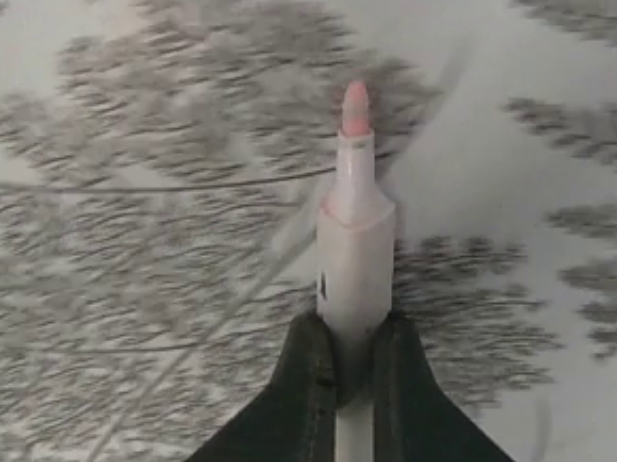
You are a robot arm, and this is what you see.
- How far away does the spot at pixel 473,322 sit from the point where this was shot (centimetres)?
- The spot at pixel 473,322 sits about 14.1cm away.
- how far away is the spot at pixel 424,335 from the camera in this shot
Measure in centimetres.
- 14.3cm or so.
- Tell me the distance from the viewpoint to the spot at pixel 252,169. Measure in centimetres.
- Approximately 13.0cm.
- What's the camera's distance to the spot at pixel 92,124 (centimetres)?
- It's about 12.8cm away.
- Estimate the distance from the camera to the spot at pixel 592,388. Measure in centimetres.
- Depth: 14.6cm.
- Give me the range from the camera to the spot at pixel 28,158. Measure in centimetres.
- About 13.1cm from the camera.
